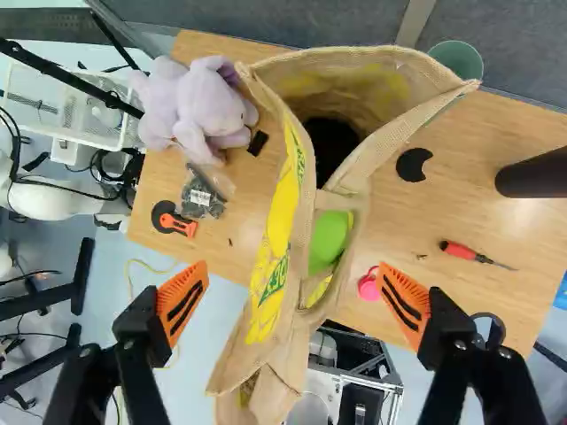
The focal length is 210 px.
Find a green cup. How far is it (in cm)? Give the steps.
Location: (457, 55)
Edge pixels: (440, 43), (482, 73)
Size in the image = sqrt((482 - 440)^2 + (73 - 43)^2) = 52 px
True size: about 8.1 cm
Distance from the camera = focal length * true size / size in the image = 210 * 8.1 / 52 = 32.7 cm
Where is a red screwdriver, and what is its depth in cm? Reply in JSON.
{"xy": [454, 248], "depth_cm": 45.6}
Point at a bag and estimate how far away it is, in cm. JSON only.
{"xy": [386, 90], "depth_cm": 25.3}
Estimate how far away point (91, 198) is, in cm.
67.0
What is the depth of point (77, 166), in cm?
75.7
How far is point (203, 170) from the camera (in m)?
0.541
